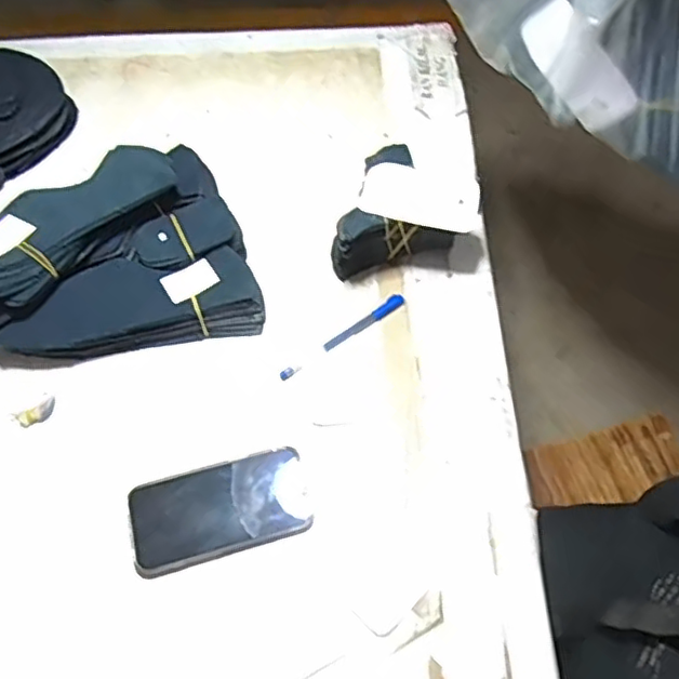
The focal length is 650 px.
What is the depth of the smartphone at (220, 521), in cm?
54.8
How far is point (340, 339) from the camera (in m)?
0.62
